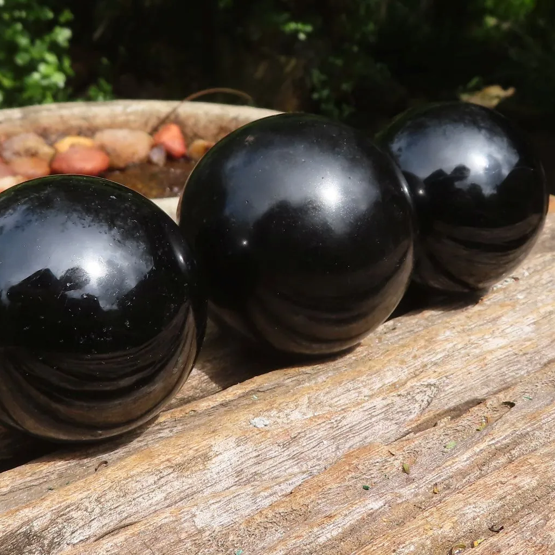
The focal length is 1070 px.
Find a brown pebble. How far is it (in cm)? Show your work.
Pixel: (124, 146)
Opposite edges: (94, 139), (150, 148)
Apparent size = sqrt((150 - 94)^2 + (148 - 139)^2) = 57 px
Real size ≈ 4.1 cm
Depth = focal length * real size / apparent size = 1070 * 4.1 / 57 = 77.0 cm
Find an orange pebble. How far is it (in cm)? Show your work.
Pixel: (81, 161)
Opposite edges: (52, 162), (108, 160)
Apparent size = sqrt((108 - 52)^2 + (162 - 160)^2) = 56 px
Real size ≈ 3.9 cm
Depth = focal length * real size / apparent size = 1070 * 3.9 / 56 = 74.5 cm
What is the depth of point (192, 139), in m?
0.78
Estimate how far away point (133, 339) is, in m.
0.46
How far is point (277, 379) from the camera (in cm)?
51.7
